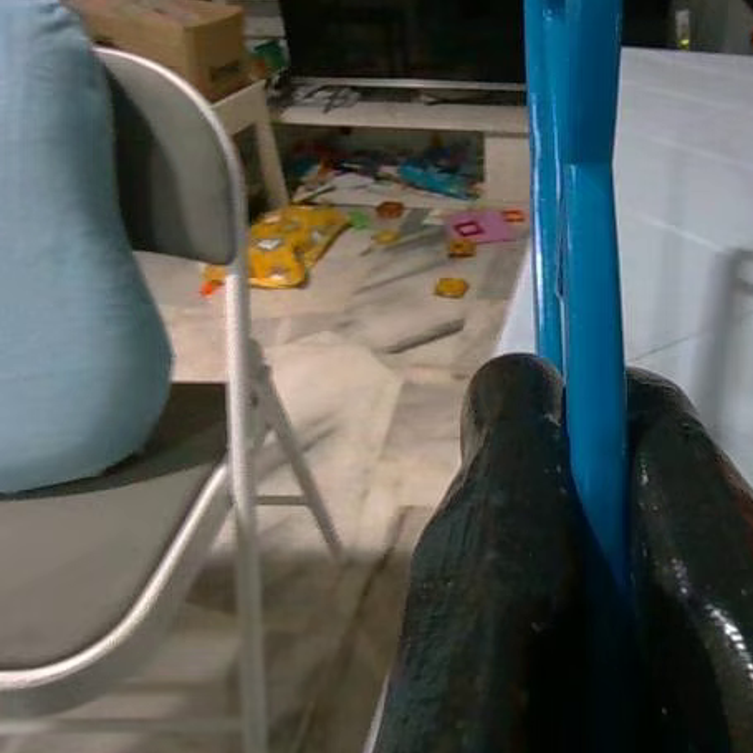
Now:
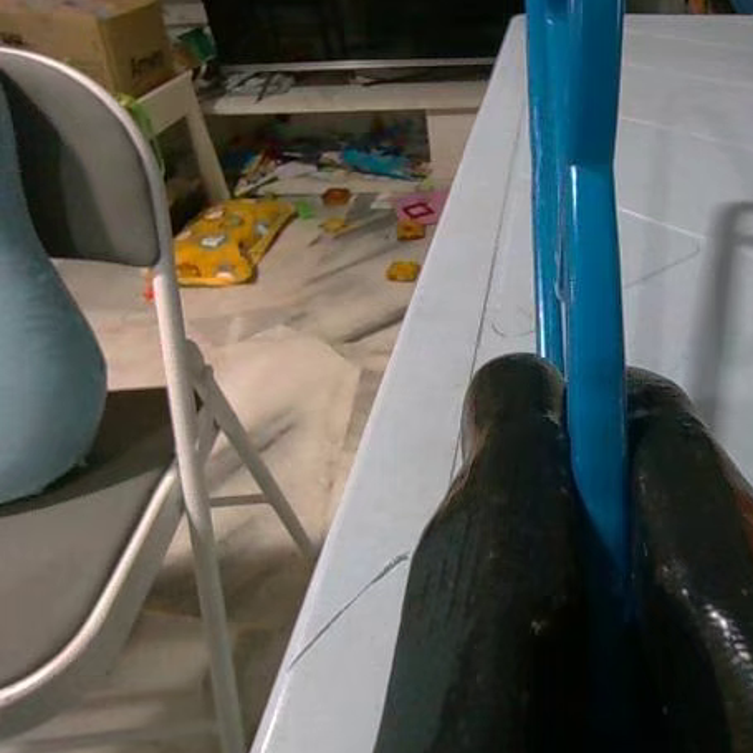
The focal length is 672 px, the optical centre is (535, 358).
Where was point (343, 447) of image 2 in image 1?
[380, 456]
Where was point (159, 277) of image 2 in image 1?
[233, 275]
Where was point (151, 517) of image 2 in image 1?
[203, 508]
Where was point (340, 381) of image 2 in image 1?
[381, 391]
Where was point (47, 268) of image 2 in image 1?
[129, 260]
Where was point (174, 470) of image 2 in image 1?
[226, 465]
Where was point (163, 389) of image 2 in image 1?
[219, 384]
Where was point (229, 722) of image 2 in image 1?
[254, 719]
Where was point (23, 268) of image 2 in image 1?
[109, 259]
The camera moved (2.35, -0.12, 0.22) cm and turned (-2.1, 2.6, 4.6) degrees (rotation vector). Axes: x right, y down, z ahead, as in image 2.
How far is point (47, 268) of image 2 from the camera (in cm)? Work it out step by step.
Match in image 1: (129, 260)
Lens distortion: small
Without the rotation = (129, 260) rotated by (2.1, -2.6, -4.6) degrees = (76, 267)
Shift in x = 76 - 47 = 29 px
Pixels from centre = 76 - 535 = -459 px
Depth = (focal length * move right - pixels from centre * move ahead) / shift = (672 * 2.35 - (-459) * 0.22) / 29 = (1579.2 - (-100.98)) / 29 = 1680.18 / 29 = 57.9 cm
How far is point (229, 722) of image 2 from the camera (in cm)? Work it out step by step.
Match in image 1: (254, 719)
Lens distortion: small
Without the rotation = (254, 719) rotated by (2.1, -2.6, -4.6) degrees = (253, 717)
Shift in x = 253 - 229 = 24 px
Pixels from centre = 253 - 535 = -282 px
Depth = (focal length * move right - pixels from centre * move ahead) / shift = (672 * 2.35 - (-282) * 0.22) / 24 = (1579.2 - (-62.04)) / 24 = 1641.24 / 24 = 68.4 cm
